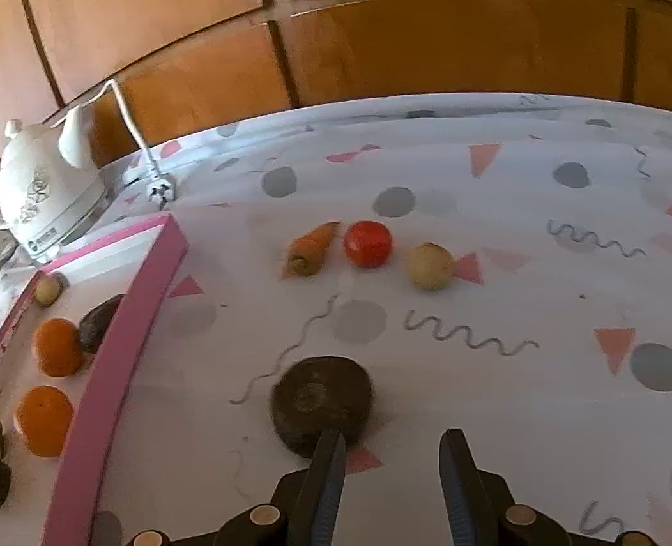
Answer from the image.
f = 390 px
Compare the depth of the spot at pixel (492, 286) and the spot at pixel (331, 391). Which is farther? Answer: spot at pixel (492, 286)
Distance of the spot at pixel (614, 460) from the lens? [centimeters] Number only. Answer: 11.2
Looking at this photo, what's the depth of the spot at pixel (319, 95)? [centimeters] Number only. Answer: 43.3
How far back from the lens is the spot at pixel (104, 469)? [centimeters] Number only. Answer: 16.1
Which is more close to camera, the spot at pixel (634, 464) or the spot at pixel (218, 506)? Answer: spot at pixel (634, 464)
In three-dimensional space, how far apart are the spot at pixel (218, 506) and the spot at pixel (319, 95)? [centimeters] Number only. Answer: 42.5
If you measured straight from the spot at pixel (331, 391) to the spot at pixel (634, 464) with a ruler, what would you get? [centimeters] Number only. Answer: 12.8
